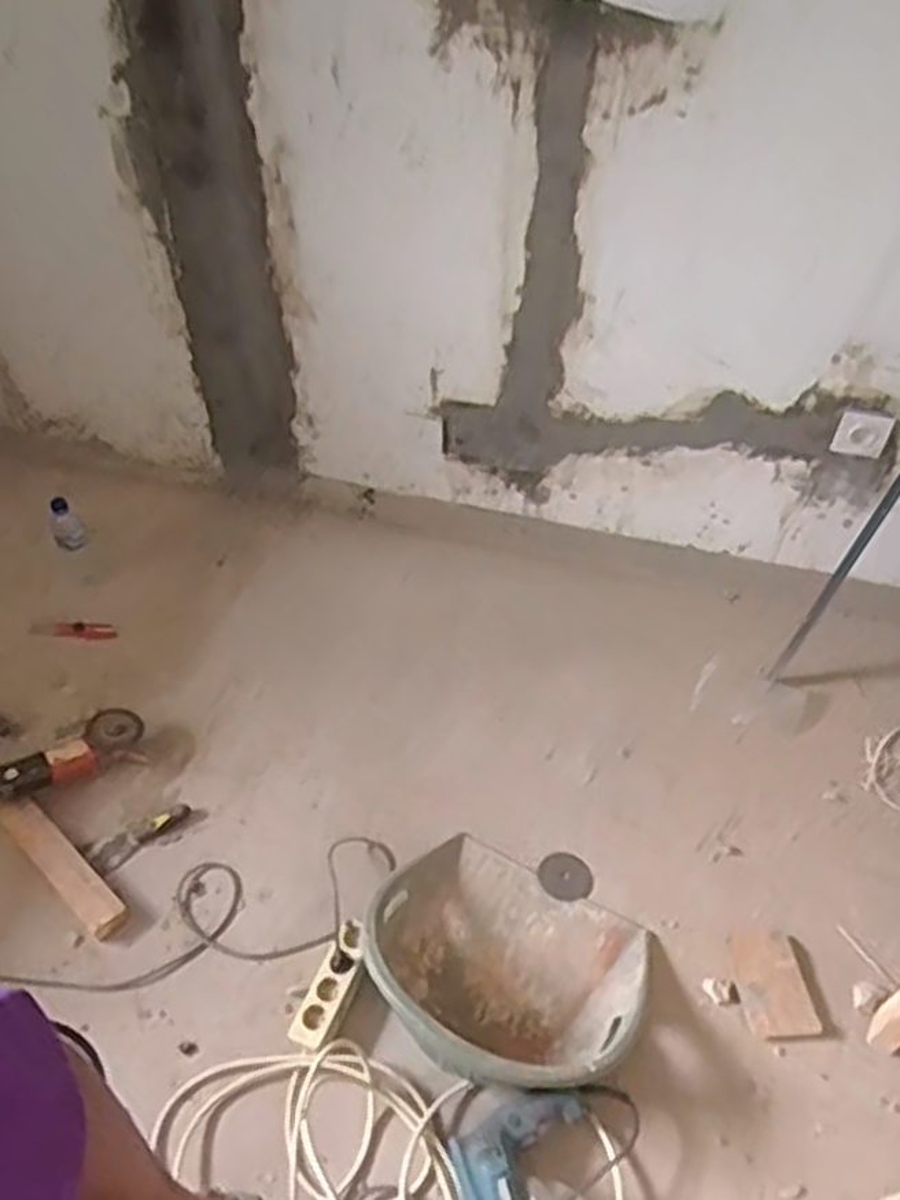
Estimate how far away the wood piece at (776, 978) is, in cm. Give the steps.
Opposite edges: (750, 930), (792, 1039)
Real size ≈ 18.9 cm
Size in pixels = √((792 - 750)² + (1039 - 930)²) = 117 px
Focal length ≈ 940 px
Depth = focal length × real size / size in pixels = 940 × 18.9 / 117 = 151.8 cm
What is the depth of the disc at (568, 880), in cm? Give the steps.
Opposite edges: (536, 877), (593, 877)
Real size ≈ 9.8 cm
Size in pixels = 593 - 536 = 57 px
Depth = focal length × real size / size in pixels = 940 × 9.8 / 57 = 161.6 cm
